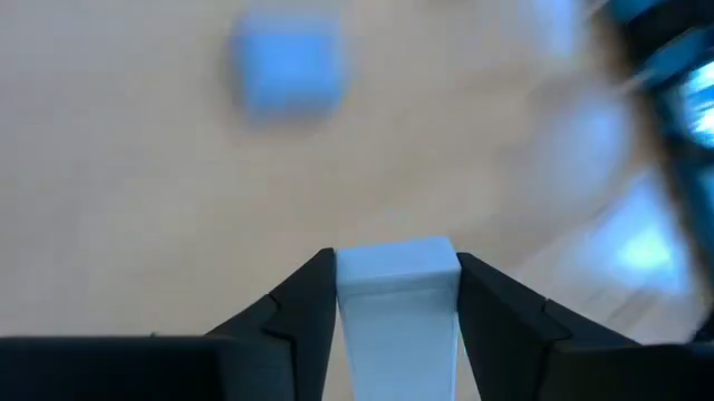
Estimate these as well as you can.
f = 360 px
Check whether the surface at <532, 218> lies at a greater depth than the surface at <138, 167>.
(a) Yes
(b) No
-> a
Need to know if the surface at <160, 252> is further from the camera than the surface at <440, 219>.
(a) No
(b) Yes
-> a
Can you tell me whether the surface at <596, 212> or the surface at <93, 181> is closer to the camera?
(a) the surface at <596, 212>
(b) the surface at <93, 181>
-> b
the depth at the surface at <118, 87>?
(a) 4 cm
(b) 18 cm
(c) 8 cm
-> b
